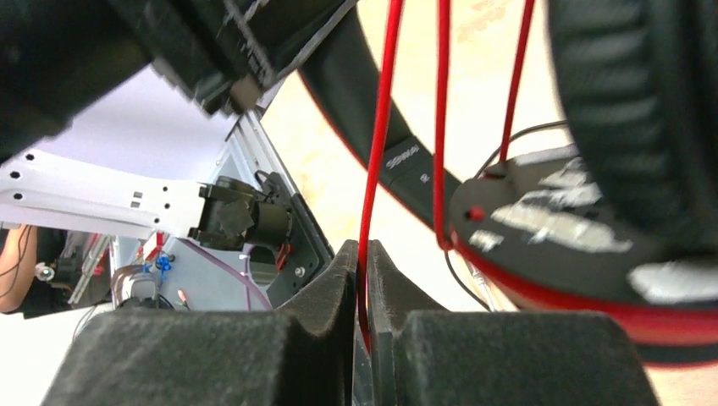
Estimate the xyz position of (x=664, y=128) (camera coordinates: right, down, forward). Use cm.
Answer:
(5.2, -1.4, 6.3)

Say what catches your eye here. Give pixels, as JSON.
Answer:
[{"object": "black ear cup", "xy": [626, 110]}]

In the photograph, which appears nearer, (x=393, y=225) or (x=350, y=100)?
(x=350, y=100)

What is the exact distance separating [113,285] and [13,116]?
0.841 meters

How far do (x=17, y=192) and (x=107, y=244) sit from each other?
1196 millimetres

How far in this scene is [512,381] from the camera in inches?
1.19

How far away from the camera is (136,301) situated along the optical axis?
2.278 feet

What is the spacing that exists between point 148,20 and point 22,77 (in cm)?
3.4

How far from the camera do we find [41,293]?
54.69 inches

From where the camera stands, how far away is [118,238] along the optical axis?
47.94 inches

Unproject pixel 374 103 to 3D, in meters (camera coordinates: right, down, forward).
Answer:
(0.004, -0.045, 0.155)

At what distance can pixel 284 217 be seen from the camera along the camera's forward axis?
52.0cm

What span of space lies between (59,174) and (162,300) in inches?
17.04

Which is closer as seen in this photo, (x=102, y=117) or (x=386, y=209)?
(x=386, y=209)

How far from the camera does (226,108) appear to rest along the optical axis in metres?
0.108

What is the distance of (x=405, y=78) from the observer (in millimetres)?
457

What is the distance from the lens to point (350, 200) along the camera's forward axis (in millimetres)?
479

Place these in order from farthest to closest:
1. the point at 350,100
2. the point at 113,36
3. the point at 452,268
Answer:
the point at 452,268 > the point at 350,100 > the point at 113,36
